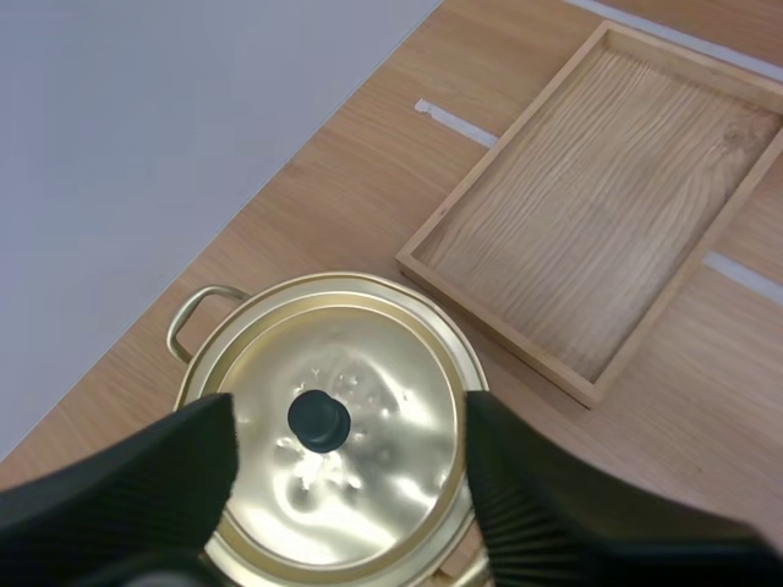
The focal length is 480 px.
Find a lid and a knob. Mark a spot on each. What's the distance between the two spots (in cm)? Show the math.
Lid: pixel (368, 491), depth ≈ 23.0 cm
Knob: pixel (319, 420), depth ≈ 22.1 cm
Difference across the image ≈ 4.3 cm
Depth difference = 23.0 - 22.1 = 0.9 cm
Straight-line distance = √(difference across the image² + depth difference²) = √(4.3² + 0.9²) = 4.4 cm
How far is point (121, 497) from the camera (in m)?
0.073
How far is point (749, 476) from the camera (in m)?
0.266
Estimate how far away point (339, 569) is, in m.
0.222
